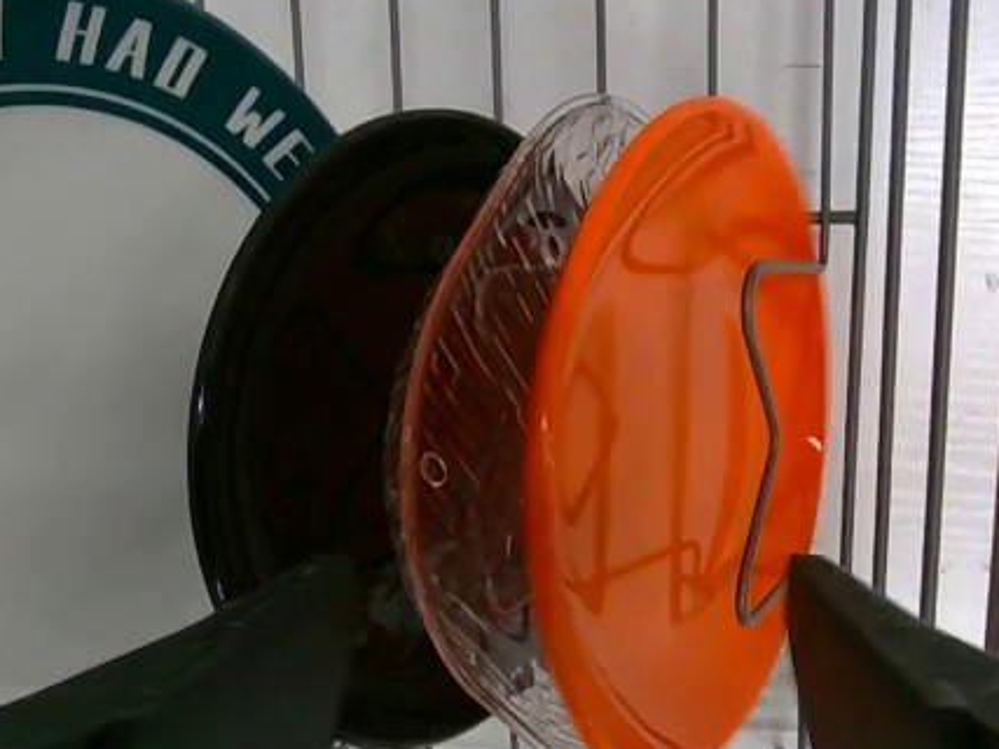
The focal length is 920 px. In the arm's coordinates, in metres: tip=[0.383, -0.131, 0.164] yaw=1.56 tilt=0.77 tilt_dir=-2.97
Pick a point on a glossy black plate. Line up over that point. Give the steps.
Glossy black plate: pixel (300, 438)
Spot straight below the gripper: (567, 568)
Gap right in the picture: about -0.061 m
Gap up in the picture: about 0.019 m
Picture right, in the arm's axes = (cos(yaw), sin(yaw)) = (cos(1.56), sin(1.56)) = (0.011, 1.000)
Picture up, in the arm's axes = (-sin(yaw), cos(yaw)) = (-1.000, 0.011)
Move = gap right * picture right + gap up * picture up = -0.061 * (0.011, 1.000) + 0.019 * (-1.000, 0.011) = (-0.020, -0.061) m
New position = tip + move = (0.383, -0.131) + (-0.020, -0.061) = (0.363, -0.192) m
Length of the move = sqrt((-0.020)^2 + (-0.061)^2) = 0.064 m
Lined up before the move (within 0.02 m)? 0.064 >= 0.02, so no
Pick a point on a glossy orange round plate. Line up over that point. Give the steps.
Glossy orange round plate: pixel (660, 532)
Spot straight below the gripper: (567, 568)
Gap right in the picture: about 0.012 m
Gap up in the picture: about 0.001 m
Picture right, in the arm's axes = (cos(yaw), sin(yaw)) = (cos(1.56), sin(1.56)) = (0.011, 1.000)
Picture up, in the arm's axes = (-sin(yaw), cos(yaw)) = (-1.000, 0.011)
Move = gap right * picture right + gap up * picture up = 0.012 * (0.011, 1.000) + 0.001 * (-1.000, 0.011) = (-0.001, 0.012) m
New position = tip + move = (0.383, -0.131) + (-0.001, 0.012) = (0.382, -0.119) m
Length of the move = sqrt((-0.001)^2 + 0.012^2) = 0.012 m
Lined up before the move (within 0.02 m)? 0.012 < 0.02, so yes
